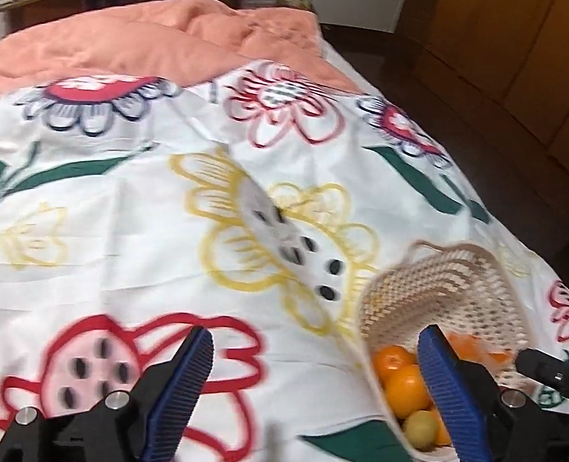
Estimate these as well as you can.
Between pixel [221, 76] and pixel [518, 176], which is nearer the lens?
Pretty sure it's pixel [221, 76].
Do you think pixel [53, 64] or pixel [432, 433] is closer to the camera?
Should be pixel [432, 433].
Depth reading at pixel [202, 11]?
Somewhere near 90.0 cm.
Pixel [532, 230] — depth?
Depth: 149.1 cm.
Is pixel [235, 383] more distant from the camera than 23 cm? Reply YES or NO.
NO
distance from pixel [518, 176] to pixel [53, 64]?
Around 202.9 cm, point to point.
